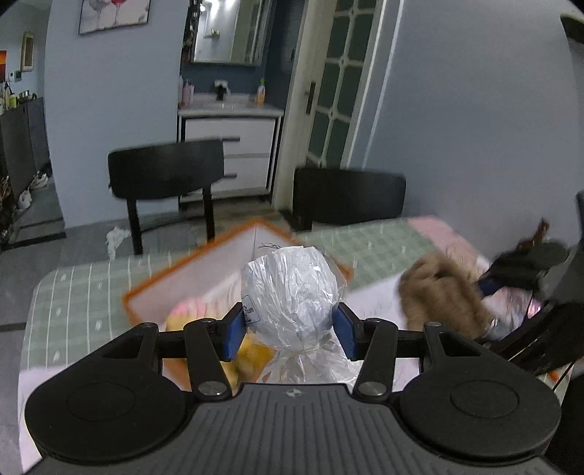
camera to the spot at pixel (423, 364) distance pls
(Unit: centimetres) Roughly is fine. Number only.
=> 8
is the camera less than 50 centimeters away from the spot at pixel (411, 172)
=> no
what's the gap in depth from the spot at pixel (137, 227) to the spot at pixel (410, 186)
(Unit: centimetres) Roughly is fine. Number only.
=> 22
The spot at pixel (208, 278) or the spot at pixel (453, 164): which one is farther away from the camera?
=> spot at pixel (453, 164)
distance from camera to the spot at pixel (339, 149)? (Unit: centimetres) Roughly is fine. Number only.
=> 156
